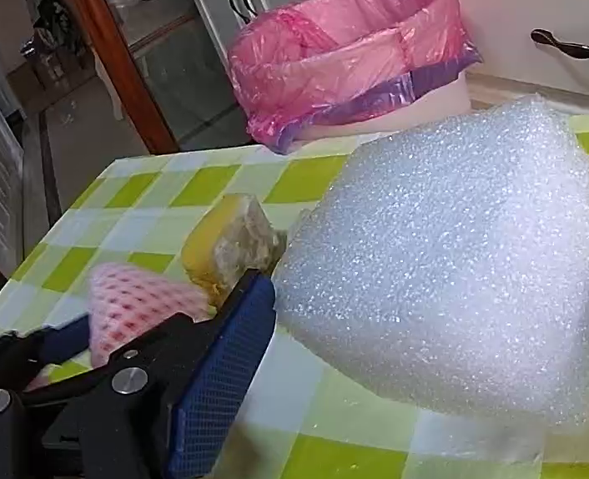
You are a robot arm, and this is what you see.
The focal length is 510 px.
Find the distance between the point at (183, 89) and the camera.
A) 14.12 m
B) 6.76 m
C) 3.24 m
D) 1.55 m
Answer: D
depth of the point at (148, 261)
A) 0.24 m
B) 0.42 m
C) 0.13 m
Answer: B
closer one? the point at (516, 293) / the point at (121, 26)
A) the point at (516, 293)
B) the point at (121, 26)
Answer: A
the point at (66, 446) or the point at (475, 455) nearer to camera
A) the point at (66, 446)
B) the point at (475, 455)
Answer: A
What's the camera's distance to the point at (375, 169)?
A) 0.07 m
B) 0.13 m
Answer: B
